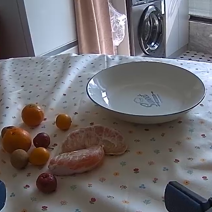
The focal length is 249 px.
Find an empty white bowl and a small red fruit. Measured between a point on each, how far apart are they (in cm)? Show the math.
Empty white bowl: pixel (146, 96), depth ≈ 44.4 cm
Small red fruit: pixel (46, 182), depth ≈ 28.7 cm
Difference in the image plane ≈ 19.8 cm
Depth difference = 44.4 - 28.7 = 15.7 cm
Distance = √(difference in the image plane² + depth difference²) = √(19.8² + 15.7²) = 25.3 cm
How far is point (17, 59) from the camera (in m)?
0.747
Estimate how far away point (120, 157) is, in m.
0.328
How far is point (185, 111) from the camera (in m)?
0.332
